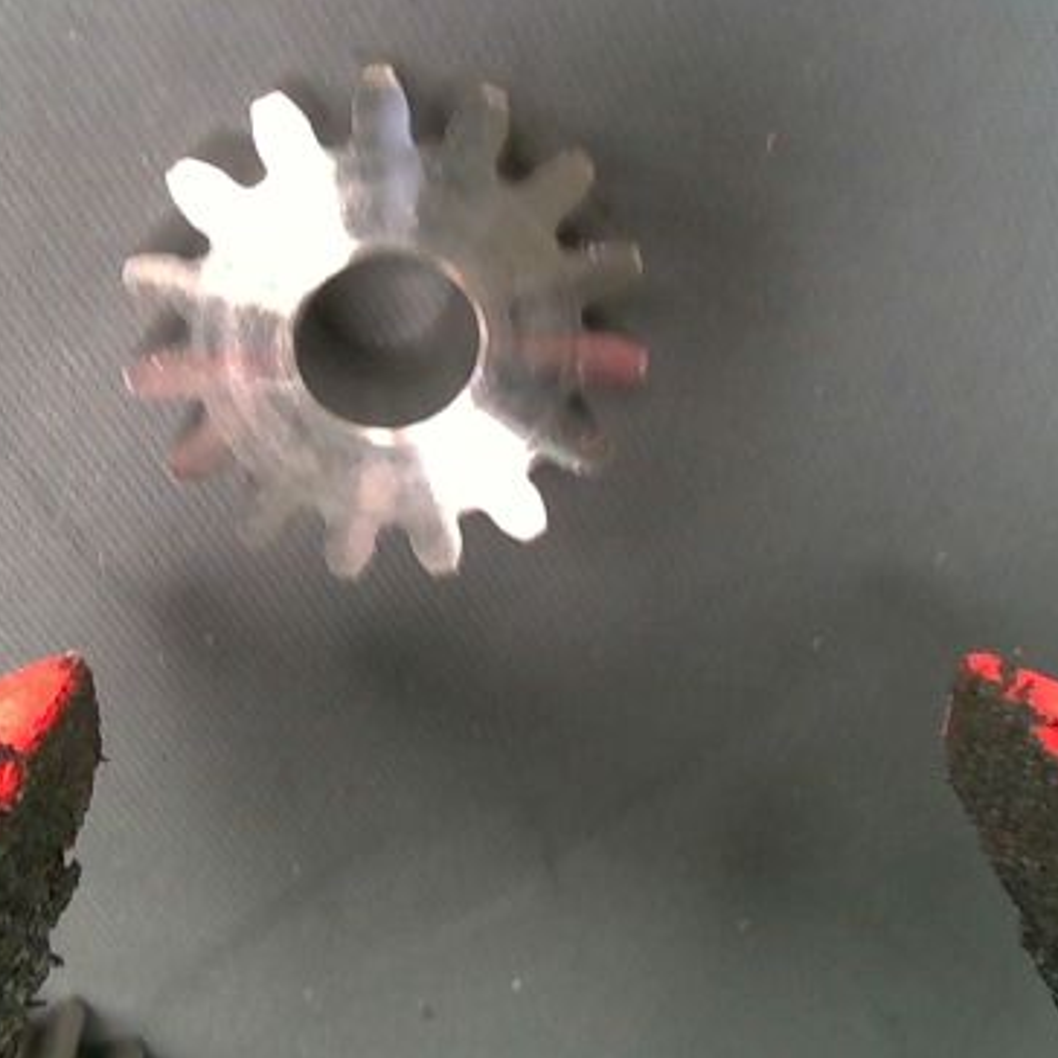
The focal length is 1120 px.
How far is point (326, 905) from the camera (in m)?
0.140
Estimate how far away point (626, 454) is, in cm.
12.1
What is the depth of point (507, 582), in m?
0.126
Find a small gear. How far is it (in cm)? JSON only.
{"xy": [382, 202], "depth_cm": 8.8}
